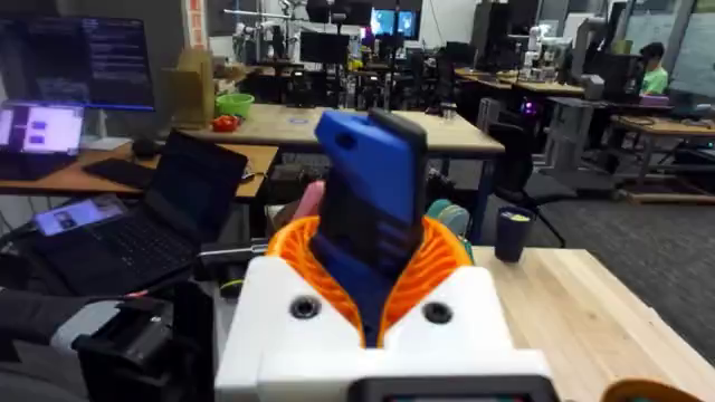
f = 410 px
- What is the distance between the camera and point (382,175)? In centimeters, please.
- 11.7 centimeters.
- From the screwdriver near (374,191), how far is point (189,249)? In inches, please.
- 34.8 inches.
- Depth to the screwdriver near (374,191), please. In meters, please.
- 0.118 meters.
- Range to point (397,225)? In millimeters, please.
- 118 millimeters.
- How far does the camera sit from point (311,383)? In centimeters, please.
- 7.3 centimeters.
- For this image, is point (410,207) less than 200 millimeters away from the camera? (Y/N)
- Y.
